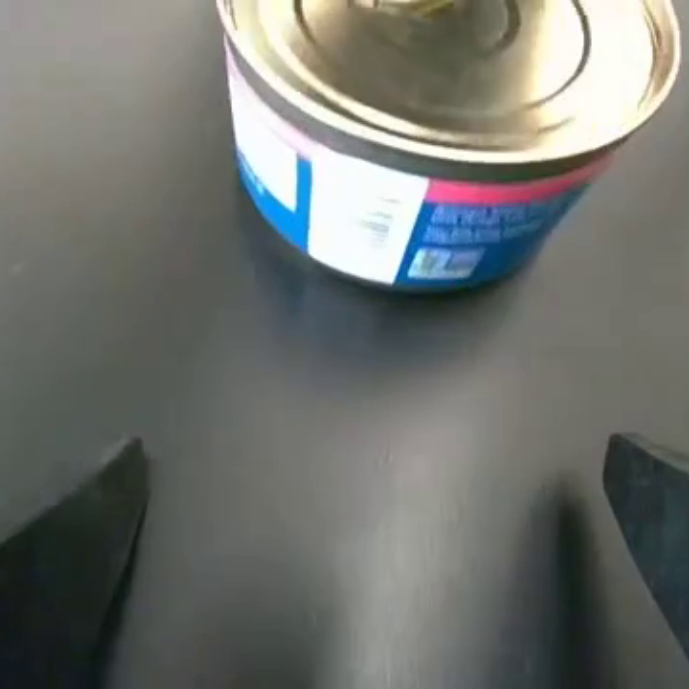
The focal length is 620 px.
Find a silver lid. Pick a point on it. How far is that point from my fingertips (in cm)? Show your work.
Where the fingertips would meet: at (378, 459), depth ≈ 11.0 cm
Silver lid: at (483, 79), depth ≈ 10.2 cm
Ahead = object depth - fingertip depth = 10.2 - 11.0 = -0.8 cm
Right of the fingertips ≈ 1.7 cm
Down from the fingertips ≈ -6.4 cm
Total distance = √(ahead² + right² + down²) = √((-0.8)² + 1.7² + (-6.4)²) = 6.7 cm
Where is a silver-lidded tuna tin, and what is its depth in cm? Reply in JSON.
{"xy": [437, 113], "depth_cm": 9.8}
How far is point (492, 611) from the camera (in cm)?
10.8
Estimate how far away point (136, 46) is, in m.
0.162
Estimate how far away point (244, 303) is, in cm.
13.1
